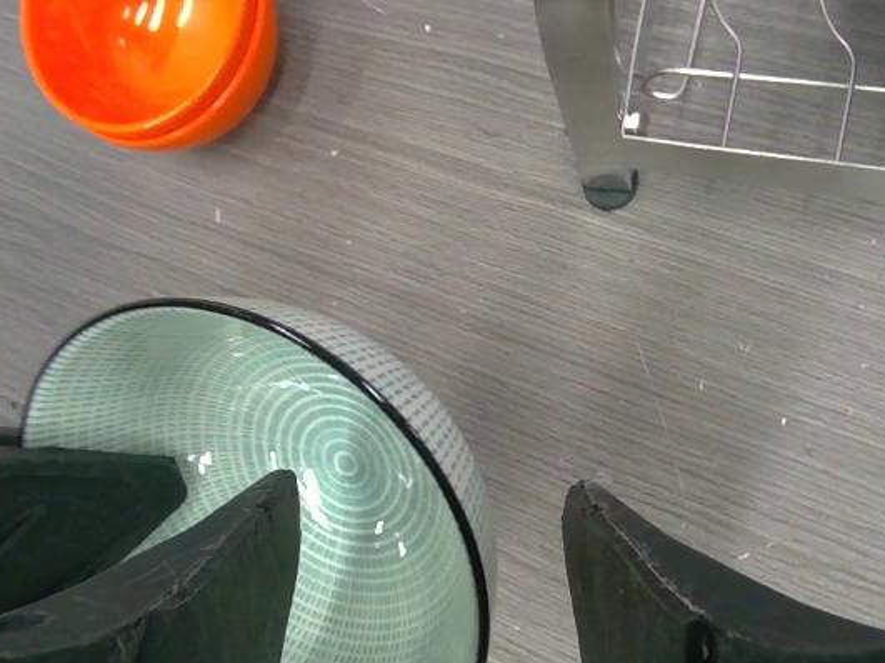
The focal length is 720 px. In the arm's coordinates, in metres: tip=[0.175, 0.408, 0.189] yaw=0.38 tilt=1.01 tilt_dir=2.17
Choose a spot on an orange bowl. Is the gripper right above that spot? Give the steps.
Orange bowl: pixel (132, 59)
Where the gripper would land: (445, 495)
Error right in the image ≈ -0.190 m
Error up in the image ≈ 0.200 m
Image right, in the arm's axes = (cos(yaw), sin(yaw)) = (cos(0.38), sin(0.38)) = (0.929, 0.371)
Image up, in the arm's axes = (-sin(yaw), cos(yaw)) = (-0.371, 0.929)
Move = error right × image right + error up × image up = -0.190 × (0.929, 0.371) + 0.200 × (-0.371, 0.929) = (-0.251, 0.115) m
Goal = tip + move = (0.175, 0.408) + (-0.251, 0.115) = (-0.076, 0.523) m
Distance to move = √((-0.251)² + 0.115²) = 0.276 m
Lined up (within 0.02 m)? 0.276 ≥ 0.02, so no
